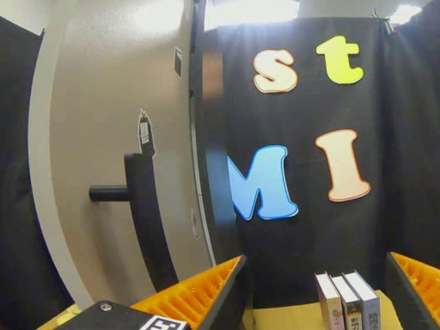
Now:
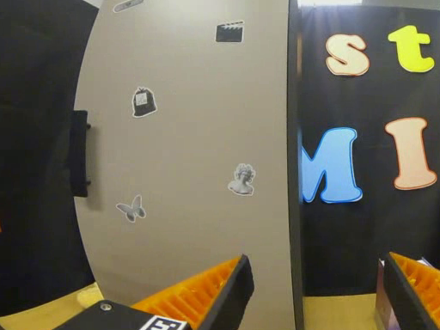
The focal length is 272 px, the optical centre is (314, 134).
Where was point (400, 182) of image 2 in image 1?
[334, 195]
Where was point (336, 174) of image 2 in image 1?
[270, 191]
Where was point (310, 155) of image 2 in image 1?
[244, 174]
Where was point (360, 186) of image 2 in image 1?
[295, 202]
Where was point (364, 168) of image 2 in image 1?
[298, 184]
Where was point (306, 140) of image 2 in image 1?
[237, 160]
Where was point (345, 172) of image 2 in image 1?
[279, 188]
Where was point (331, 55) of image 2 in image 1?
[258, 72]
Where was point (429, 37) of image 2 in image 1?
[358, 47]
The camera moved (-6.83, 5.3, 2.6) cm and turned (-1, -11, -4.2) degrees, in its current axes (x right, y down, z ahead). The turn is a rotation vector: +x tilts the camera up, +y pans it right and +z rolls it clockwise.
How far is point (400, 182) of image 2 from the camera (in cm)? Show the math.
Same point in image 1: (334, 195)
Lens distortion: too large to triangulate
Estimated depth ≈ 94.1 cm
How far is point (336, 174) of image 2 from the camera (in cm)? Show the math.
Same point in image 1: (270, 191)
Lens distortion: too large to triangulate
Estimated depth ≈ 94.2 cm
